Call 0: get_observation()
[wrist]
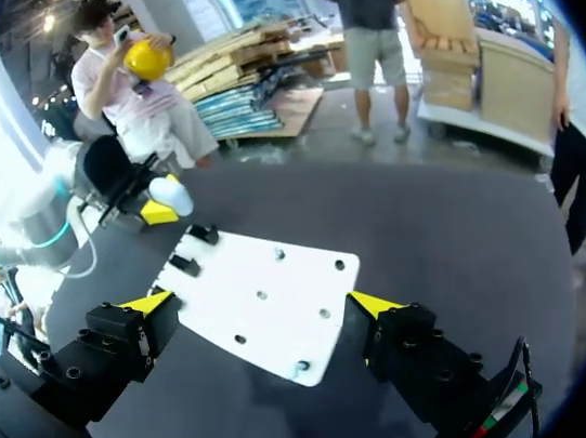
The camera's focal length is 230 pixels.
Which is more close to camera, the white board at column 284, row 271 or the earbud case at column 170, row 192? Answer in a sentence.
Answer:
It's the earbud case.
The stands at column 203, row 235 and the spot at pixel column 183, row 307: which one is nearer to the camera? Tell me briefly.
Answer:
Should be the spot at pixel column 183, row 307.
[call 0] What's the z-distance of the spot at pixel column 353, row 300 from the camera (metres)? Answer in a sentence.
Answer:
It's 0.100 m away.
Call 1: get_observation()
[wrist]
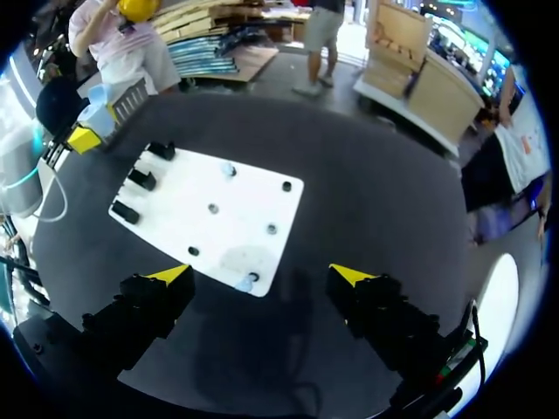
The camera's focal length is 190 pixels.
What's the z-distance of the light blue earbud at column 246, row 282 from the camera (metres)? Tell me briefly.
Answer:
Close to 0.191 m.
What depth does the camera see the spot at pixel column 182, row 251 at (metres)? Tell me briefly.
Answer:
0.216 m, roughly.
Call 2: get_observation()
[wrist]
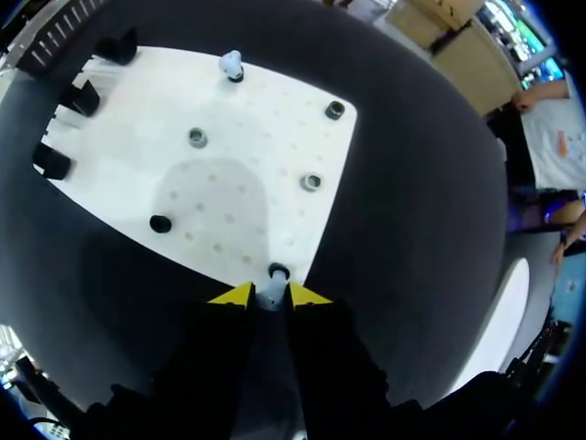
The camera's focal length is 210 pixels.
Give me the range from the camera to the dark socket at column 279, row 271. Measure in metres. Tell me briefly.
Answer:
0.119 m.
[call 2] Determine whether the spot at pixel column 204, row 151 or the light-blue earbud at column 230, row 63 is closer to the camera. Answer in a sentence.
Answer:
That's the light-blue earbud at column 230, row 63.
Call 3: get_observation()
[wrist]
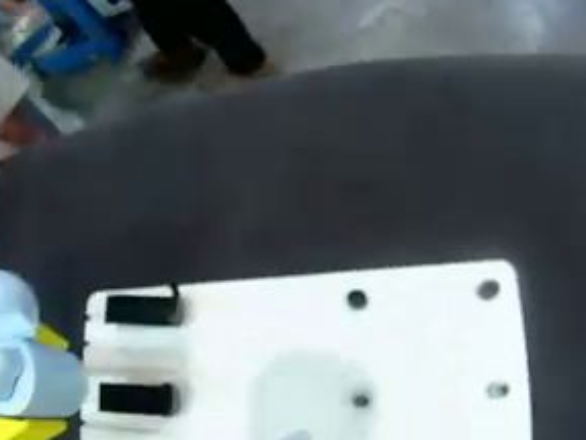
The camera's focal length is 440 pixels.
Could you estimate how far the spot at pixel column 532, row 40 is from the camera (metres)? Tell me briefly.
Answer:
About 1.162 m.
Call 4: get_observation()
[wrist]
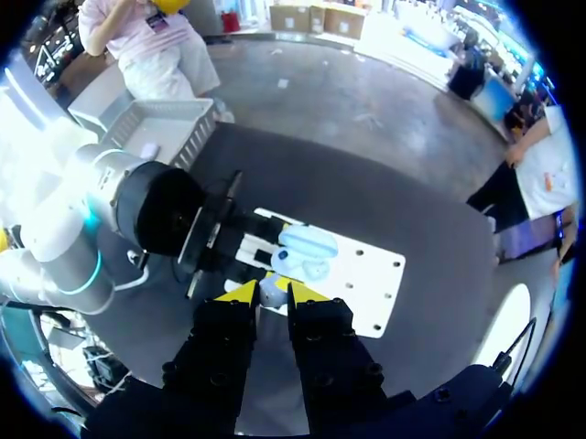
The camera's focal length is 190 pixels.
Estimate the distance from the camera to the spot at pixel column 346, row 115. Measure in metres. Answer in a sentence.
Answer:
That's 1.249 m.
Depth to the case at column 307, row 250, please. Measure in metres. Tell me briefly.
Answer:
0.143 m from the camera.
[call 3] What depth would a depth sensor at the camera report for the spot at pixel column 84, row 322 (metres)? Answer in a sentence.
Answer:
That's 0.301 m.
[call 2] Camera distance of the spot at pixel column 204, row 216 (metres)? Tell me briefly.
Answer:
0.121 m, roughly.
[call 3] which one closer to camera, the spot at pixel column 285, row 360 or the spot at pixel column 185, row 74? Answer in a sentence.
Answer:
The spot at pixel column 285, row 360 is nearer the lens.
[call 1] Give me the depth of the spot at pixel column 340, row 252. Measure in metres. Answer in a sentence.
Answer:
It's about 0.210 m away.
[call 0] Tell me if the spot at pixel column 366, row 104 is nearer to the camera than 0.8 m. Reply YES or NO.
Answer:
NO
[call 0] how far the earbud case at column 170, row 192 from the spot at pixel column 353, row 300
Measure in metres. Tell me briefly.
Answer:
Best guess: 0.213 m.
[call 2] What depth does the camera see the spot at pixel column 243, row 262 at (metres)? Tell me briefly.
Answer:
Around 0.125 m.
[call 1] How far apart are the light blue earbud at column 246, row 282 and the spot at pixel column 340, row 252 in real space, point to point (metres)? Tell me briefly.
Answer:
About 0.116 m, straight-line.
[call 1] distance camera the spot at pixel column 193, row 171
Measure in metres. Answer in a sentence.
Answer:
I'd say 0.262 m.
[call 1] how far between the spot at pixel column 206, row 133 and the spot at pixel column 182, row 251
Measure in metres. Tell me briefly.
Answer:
~0.206 m
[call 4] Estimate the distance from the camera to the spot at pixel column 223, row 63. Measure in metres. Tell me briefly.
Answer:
Around 1.547 m.
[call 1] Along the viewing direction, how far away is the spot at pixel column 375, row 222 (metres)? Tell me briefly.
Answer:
0.221 m, roughly.
